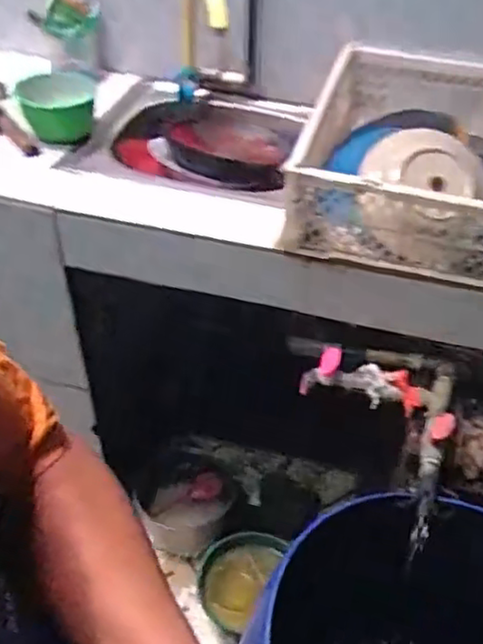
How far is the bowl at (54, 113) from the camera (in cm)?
109.4
